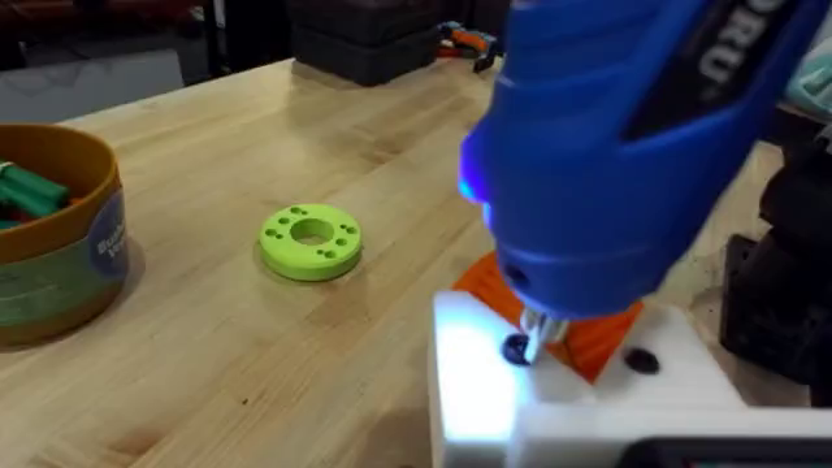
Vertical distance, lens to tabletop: 11.1 inches.
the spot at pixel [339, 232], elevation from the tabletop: 0.8 inches.
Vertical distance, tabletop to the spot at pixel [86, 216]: 3.6 inches.
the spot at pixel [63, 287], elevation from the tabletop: 1.8 inches.
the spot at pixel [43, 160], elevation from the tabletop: 3.0 inches.
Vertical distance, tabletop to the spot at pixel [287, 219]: 0.7 inches.
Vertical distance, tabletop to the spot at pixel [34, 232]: 3.7 inches.
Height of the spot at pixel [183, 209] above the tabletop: 0.0 inches.
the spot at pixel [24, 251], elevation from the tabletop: 3.3 inches.
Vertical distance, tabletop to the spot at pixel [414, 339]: 0.0 inches.
